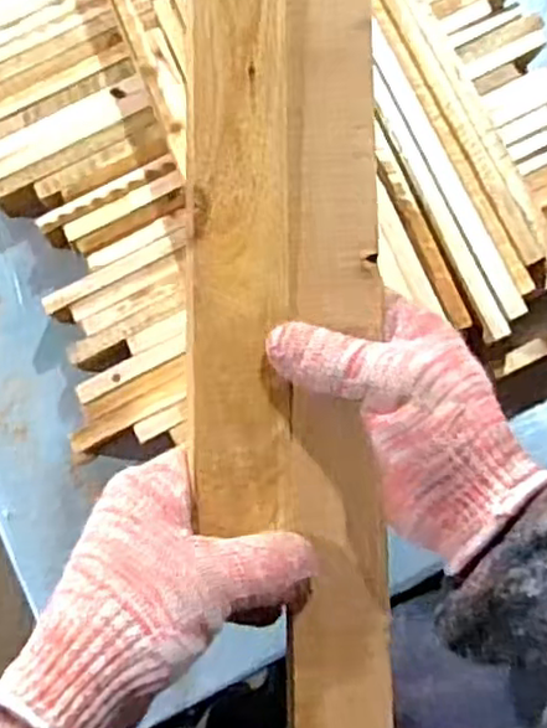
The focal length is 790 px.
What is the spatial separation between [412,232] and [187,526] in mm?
374

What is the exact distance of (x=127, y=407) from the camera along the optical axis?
679 mm

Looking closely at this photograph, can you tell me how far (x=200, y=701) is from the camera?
70.3 centimetres

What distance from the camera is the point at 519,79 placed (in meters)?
0.750

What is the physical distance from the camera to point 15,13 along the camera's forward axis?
71.9 cm

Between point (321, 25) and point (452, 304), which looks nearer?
point (321, 25)

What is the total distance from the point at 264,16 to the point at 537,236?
0.368m

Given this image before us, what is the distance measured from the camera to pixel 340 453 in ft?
1.297

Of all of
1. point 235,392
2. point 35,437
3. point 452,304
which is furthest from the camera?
point 35,437

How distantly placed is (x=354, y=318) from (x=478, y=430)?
79mm

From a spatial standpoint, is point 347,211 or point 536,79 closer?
point 347,211

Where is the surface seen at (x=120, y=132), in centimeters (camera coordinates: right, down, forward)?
(-14.2, -21.6, 70.7)

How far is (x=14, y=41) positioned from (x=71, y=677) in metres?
0.607

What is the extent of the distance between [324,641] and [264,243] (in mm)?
192

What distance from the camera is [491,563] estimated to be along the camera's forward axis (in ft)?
1.158

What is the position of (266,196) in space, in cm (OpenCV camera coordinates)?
(-0.4, -8.3, 38.1)

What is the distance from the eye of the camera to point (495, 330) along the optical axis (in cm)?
64.8

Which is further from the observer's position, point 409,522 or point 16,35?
point 16,35

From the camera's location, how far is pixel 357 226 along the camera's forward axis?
0.395 meters

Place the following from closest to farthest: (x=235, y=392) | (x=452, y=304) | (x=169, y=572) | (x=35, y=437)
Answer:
(x=169, y=572)
(x=235, y=392)
(x=452, y=304)
(x=35, y=437)

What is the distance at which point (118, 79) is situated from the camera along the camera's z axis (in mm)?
714

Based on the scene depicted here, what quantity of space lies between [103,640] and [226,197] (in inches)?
7.85

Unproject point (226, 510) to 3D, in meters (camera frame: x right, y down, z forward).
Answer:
(-0.023, 0.067, 0.383)
